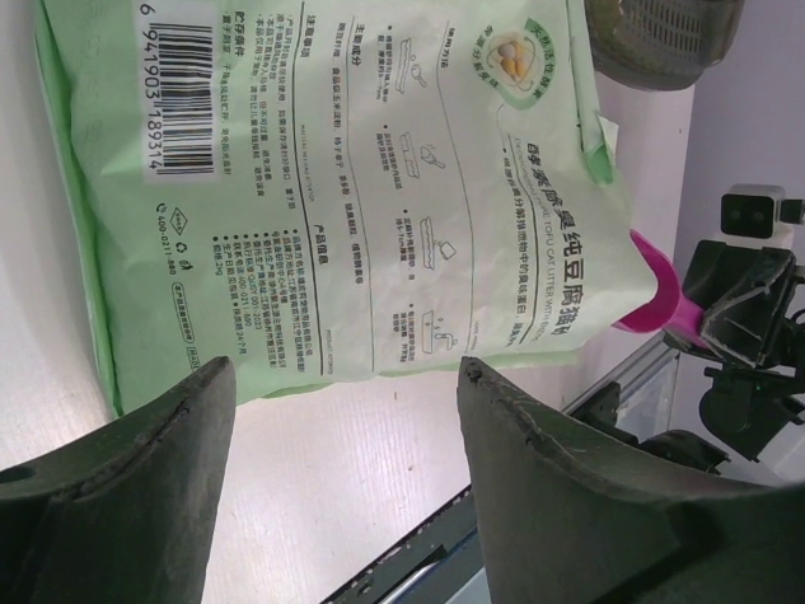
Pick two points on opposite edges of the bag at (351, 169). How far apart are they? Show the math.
True size ≈ 28.1 cm
Edges: (73, 206), (608, 136)
Size in pixels = √((608 − 73)² + (206 − 136)²) = 540 px
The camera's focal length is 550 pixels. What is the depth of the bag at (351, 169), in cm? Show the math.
Distance from the camera = focal length × true size ÷ size in pixels = 550 × 28.1 ÷ 540 = 28.6 cm
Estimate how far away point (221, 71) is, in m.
0.227
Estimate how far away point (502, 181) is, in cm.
28.6
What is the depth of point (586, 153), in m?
0.309
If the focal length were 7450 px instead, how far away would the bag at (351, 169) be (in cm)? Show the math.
Distance from the camera = focal length × true size ÷ size in pixels = 7450 × 28.1 ÷ 540 = 387.7 cm
